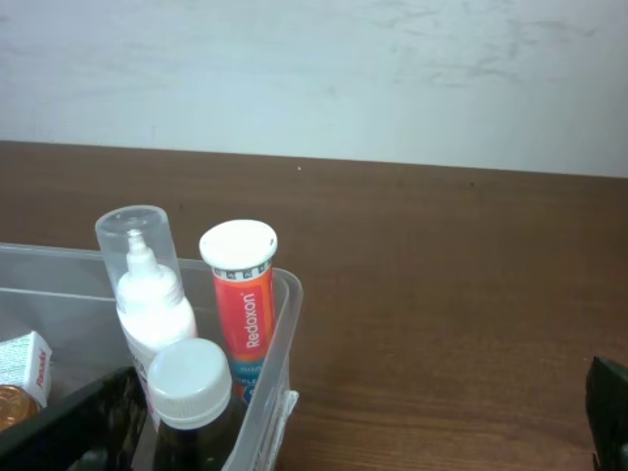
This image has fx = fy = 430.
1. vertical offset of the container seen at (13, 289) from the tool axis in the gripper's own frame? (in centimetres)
Shift 7.1 centimetres down.
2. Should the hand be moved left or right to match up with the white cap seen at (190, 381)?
The white cap seen at (190, 381)? left.
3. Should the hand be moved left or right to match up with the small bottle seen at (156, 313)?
The small bottle seen at (156, 313)? left.
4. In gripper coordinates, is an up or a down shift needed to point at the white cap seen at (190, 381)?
You'd move down.
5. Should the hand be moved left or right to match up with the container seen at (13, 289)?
The container seen at (13, 289)? left.
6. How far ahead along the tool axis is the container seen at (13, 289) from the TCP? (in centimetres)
15.3 centimetres more.
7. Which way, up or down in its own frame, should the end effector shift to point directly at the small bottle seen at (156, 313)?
Move down.
